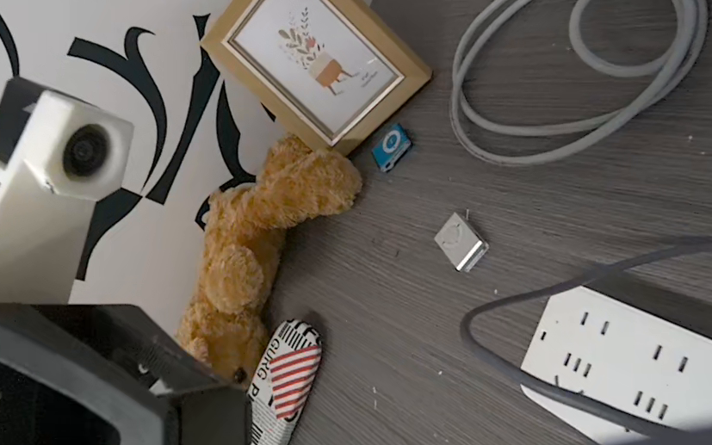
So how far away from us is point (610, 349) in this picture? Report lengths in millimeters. 359
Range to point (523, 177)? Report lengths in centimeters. 47.0
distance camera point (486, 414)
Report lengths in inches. 17.1
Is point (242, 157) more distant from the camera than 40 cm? yes
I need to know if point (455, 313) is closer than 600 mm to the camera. yes
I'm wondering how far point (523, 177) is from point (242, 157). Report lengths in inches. 14.3
